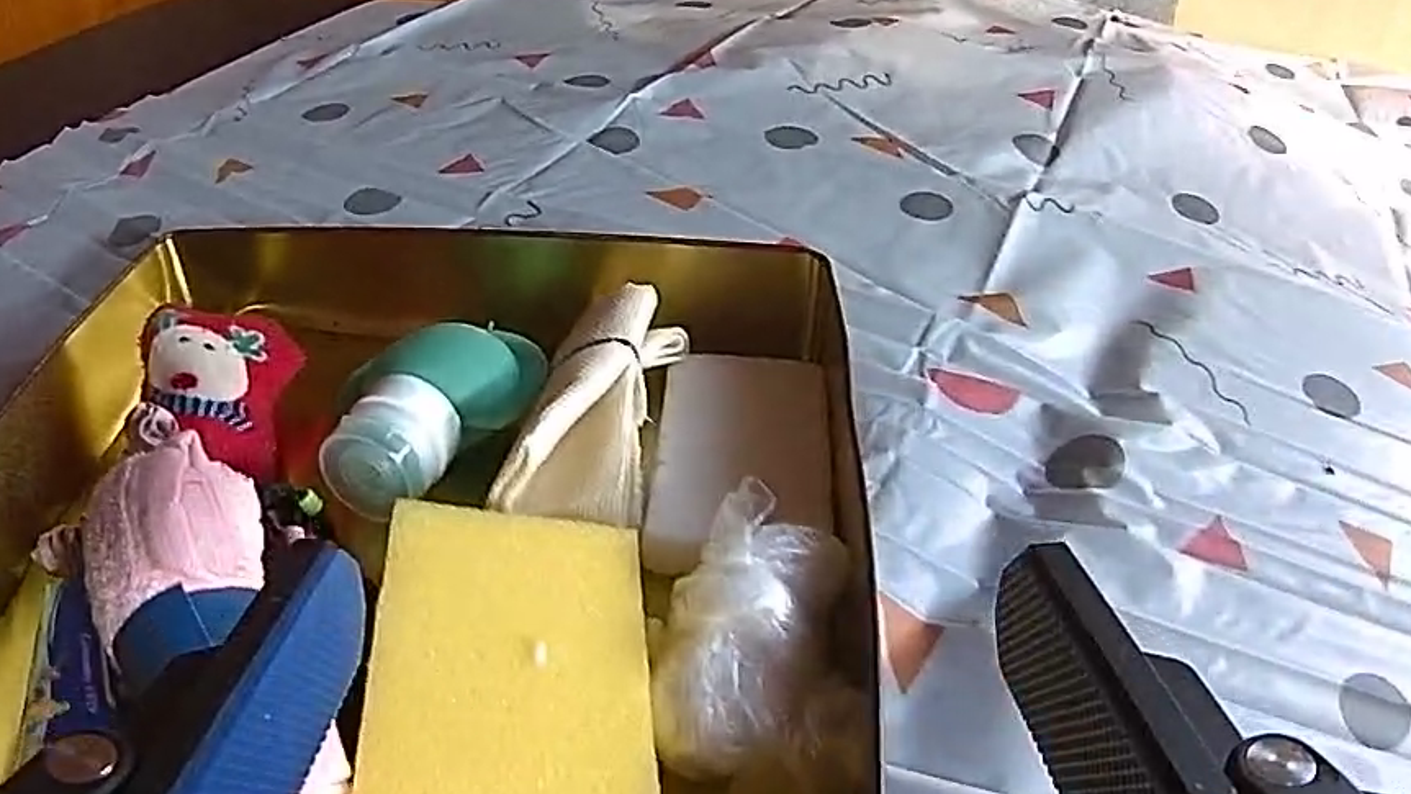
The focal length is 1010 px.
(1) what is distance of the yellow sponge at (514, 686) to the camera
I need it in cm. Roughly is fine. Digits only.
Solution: 22
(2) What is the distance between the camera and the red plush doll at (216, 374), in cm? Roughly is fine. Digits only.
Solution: 32
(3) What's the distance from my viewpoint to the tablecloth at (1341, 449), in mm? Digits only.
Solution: 350
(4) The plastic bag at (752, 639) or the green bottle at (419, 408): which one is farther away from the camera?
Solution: green bottle
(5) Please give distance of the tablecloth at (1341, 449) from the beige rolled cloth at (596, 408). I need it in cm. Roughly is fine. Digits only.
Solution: 31
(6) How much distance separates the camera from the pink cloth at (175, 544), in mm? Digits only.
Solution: 224
